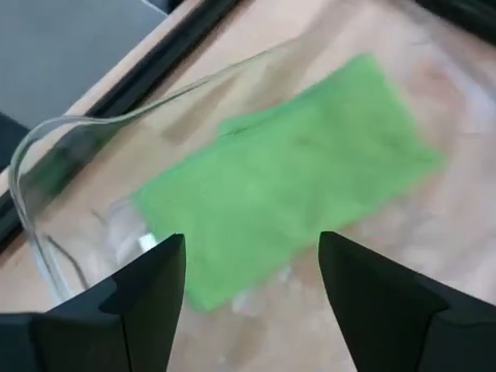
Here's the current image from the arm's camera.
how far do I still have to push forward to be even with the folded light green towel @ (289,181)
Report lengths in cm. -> Around 15.5 cm forward.
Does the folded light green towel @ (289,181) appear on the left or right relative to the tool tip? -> Right, as far as I can tell.
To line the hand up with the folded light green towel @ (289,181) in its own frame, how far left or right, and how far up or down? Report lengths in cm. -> Shift 4.4 cm right and 2.9 cm down.
